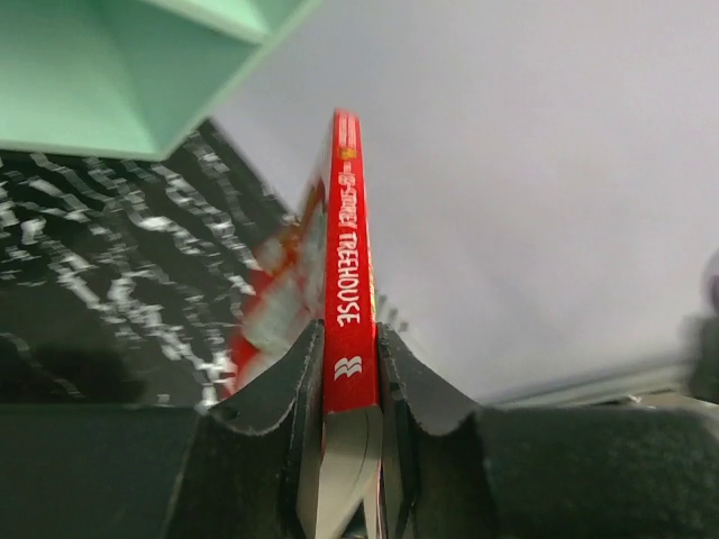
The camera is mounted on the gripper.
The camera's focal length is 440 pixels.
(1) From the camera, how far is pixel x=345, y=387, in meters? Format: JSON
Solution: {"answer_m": 0.112}
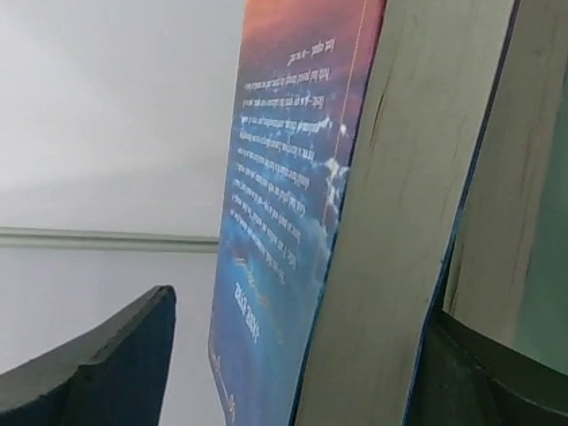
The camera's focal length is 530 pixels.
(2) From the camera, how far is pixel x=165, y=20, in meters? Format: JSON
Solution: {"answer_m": 0.420}
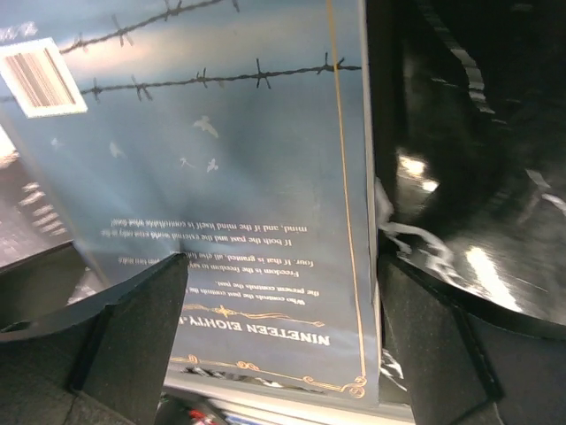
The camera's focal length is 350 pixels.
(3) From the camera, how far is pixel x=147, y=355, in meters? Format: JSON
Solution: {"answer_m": 0.105}
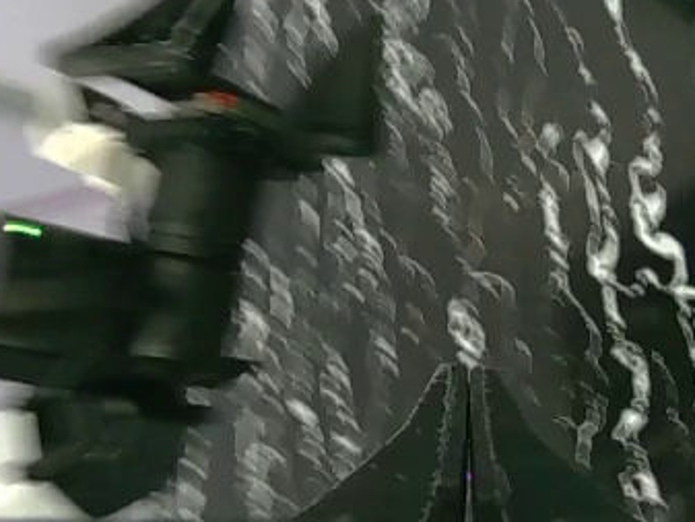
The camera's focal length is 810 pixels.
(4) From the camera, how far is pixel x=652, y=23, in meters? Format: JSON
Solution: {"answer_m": 0.497}
